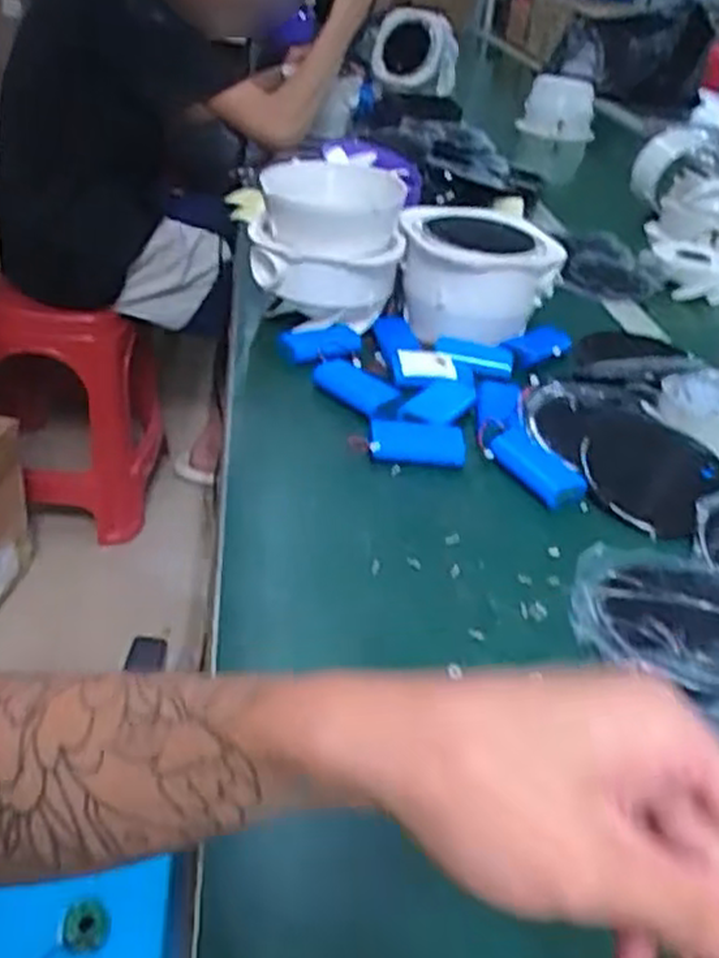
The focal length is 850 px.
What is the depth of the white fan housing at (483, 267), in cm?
83.5
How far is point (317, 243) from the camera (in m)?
0.71
